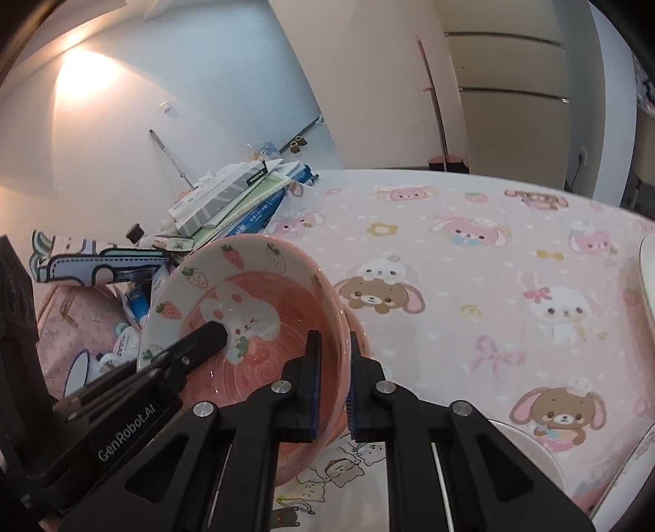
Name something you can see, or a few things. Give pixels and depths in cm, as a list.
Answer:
- counter (471, 254): 22.1 cm

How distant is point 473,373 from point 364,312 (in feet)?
0.364

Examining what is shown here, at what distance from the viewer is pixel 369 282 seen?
24.5 cm

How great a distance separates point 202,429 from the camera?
56mm

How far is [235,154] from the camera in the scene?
228.9 centimetres

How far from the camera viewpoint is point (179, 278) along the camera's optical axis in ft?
0.419

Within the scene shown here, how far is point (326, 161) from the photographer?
2258 millimetres

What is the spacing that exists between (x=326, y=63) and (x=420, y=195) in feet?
4.853

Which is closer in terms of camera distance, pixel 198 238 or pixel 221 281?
pixel 221 281

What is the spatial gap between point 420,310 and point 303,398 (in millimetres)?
159

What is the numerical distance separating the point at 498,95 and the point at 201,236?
43.07 inches

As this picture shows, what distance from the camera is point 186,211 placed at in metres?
0.376

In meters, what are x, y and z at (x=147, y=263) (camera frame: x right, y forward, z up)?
(-0.270, 0.312, 0.015)

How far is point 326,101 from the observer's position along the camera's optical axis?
1.405 m

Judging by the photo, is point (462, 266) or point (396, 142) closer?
point (462, 266)

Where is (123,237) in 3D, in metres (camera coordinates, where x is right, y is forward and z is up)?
(-1.572, 1.470, 0.276)

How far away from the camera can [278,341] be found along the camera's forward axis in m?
0.147

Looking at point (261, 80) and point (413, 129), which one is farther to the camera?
point (261, 80)
